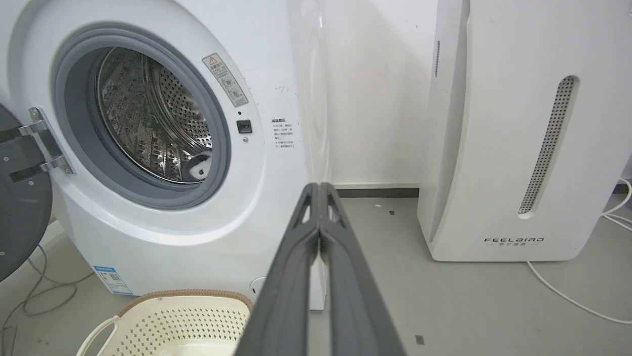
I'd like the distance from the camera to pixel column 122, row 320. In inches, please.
The depth is 19.3 inches.
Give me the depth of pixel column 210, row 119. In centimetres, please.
Looks like 39.8 centimetres.
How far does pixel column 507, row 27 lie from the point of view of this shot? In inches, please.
Somewhere near 15.8 inches.
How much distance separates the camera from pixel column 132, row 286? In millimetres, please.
About 652 millimetres from the camera.
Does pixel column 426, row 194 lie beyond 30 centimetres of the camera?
yes
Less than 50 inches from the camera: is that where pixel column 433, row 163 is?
yes
